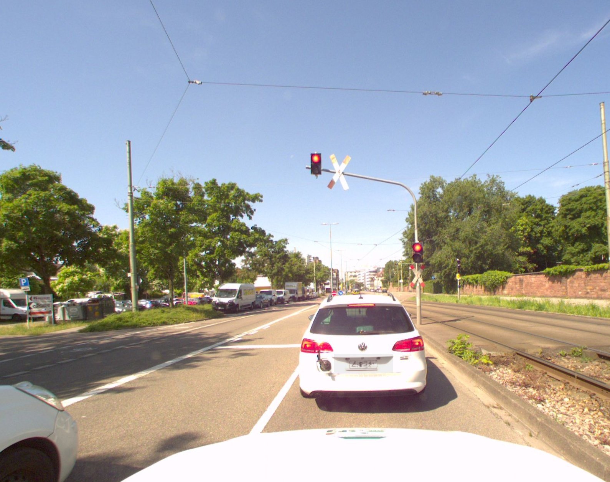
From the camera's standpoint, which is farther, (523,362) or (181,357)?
(181,357)

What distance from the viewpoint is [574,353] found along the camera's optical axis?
683cm

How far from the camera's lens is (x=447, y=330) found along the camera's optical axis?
10910mm

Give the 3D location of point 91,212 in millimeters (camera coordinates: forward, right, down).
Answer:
(29375, -15102, -1800)

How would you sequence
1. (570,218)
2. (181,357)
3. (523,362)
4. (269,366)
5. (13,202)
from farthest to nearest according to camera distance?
1. (570,218)
2. (13,202)
3. (181,357)
4. (269,366)
5. (523,362)

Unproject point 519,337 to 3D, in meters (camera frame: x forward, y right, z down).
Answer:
(8.51, 5.38, 2.38)

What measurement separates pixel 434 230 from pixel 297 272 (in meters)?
25.4

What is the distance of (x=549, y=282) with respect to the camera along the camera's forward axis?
84.7 ft

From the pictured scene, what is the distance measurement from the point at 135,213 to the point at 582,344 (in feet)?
86.1

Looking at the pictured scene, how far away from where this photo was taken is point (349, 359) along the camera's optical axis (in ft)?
14.6

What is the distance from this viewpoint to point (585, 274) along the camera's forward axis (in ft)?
70.5

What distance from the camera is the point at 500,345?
764 centimetres

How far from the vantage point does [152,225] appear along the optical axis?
965 inches

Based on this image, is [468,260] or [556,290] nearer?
[556,290]

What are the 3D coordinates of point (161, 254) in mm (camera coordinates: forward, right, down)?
(25507, -9087, 985)

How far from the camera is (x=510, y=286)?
108ft

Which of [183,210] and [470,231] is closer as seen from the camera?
[183,210]

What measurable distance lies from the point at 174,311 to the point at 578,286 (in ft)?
87.2

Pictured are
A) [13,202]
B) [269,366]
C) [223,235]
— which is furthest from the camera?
[223,235]

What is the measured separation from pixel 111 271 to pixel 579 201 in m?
87.3

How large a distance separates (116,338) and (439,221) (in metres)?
49.7

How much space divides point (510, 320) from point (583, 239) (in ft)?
252

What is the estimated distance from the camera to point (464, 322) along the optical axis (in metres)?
13.0
